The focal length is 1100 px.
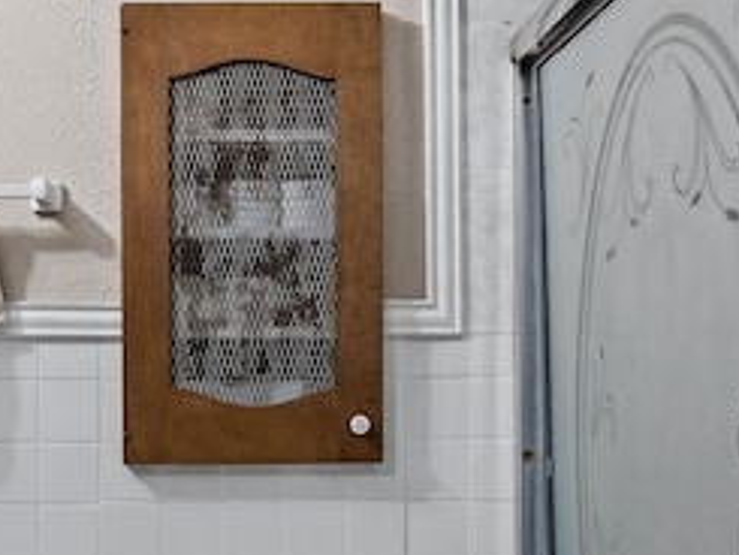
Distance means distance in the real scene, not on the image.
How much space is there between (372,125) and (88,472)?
0.70 m

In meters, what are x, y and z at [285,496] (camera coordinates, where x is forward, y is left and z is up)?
(1.72, 0.14, -0.35)

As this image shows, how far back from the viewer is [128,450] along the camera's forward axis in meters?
1.68

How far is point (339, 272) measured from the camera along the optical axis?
67.6 inches

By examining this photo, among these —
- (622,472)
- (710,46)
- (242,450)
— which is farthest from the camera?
(242,450)

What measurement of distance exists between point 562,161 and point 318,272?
0.41m

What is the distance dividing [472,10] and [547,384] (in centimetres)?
60

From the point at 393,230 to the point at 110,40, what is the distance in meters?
0.54

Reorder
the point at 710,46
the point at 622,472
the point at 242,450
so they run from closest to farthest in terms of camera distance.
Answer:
the point at 710,46, the point at 622,472, the point at 242,450

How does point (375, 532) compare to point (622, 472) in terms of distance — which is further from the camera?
point (375, 532)

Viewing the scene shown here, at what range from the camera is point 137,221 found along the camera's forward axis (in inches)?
67.1

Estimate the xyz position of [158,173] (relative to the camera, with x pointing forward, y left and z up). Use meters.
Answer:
(1.71, 0.33, 0.16)

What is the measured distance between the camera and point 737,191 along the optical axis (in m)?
1.03

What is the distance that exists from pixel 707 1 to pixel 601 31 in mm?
313

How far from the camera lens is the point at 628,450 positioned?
1.31m

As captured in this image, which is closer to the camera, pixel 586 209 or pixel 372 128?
pixel 586 209

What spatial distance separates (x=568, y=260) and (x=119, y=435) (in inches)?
29.3

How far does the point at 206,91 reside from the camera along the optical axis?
174 centimetres

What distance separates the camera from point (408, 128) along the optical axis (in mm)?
1800

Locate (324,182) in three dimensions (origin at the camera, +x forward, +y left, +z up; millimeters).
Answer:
(1741, 73, 146)

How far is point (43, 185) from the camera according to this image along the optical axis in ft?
5.46

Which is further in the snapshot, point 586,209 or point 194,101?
point 194,101

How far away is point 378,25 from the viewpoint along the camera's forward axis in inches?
69.0
